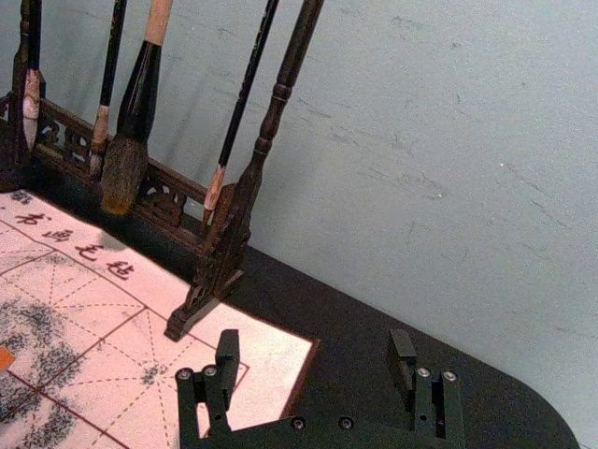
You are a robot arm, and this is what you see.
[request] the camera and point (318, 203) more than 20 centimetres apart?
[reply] yep
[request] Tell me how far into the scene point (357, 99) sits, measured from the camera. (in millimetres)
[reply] Depth: 368 millimetres.
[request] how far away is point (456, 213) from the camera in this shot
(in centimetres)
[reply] 37.4 centimetres, roughly.
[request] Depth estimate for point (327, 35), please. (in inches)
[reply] Around 14.0 inches.
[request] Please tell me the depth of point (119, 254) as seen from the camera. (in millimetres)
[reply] Around 349 millimetres.
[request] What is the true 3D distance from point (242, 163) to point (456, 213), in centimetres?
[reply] 23.9 centimetres or so.
